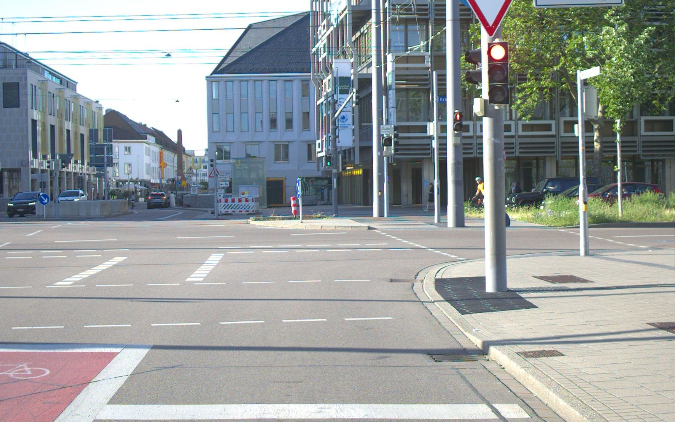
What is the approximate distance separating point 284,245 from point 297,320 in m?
14.4

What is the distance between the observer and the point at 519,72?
62.9 metres

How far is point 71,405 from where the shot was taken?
26.4 ft

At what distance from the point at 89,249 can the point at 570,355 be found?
61.8ft

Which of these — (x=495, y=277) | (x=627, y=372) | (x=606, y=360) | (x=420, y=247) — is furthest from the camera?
(x=420, y=247)

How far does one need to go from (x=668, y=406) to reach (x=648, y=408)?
234 mm

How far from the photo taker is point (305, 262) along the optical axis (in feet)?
74.0

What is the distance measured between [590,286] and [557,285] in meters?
0.46

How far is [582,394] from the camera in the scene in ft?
26.8

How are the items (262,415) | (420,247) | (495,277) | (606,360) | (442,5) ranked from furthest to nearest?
(442,5) > (420,247) > (495,277) > (606,360) > (262,415)

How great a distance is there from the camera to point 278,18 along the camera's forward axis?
38.8 metres

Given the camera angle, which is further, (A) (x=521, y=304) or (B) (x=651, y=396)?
(A) (x=521, y=304)

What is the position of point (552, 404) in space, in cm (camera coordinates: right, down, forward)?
(150, 136, 832)

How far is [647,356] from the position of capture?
9690mm

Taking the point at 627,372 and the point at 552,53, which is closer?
the point at 627,372

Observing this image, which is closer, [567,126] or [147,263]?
[147,263]

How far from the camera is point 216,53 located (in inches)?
1511

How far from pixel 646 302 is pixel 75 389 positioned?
7538 millimetres

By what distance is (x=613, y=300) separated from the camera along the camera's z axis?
14285mm

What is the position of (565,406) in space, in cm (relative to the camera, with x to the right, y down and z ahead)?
(152, 131, 795)

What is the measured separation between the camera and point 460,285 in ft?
57.5

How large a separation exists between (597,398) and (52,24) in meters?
32.7

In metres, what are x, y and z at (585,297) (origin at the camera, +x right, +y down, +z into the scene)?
(3.14, 1.13, 15.13)
